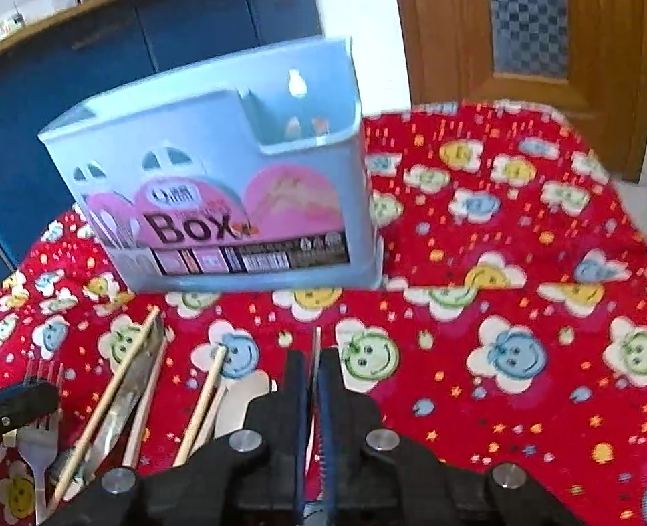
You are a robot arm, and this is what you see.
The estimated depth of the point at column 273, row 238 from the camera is twenty-two centimetres.
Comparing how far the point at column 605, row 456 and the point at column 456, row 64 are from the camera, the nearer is the point at column 605, row 456.
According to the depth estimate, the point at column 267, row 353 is twenty-two centimetres from the camera.
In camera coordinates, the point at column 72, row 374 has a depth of twenty-three centimetres.
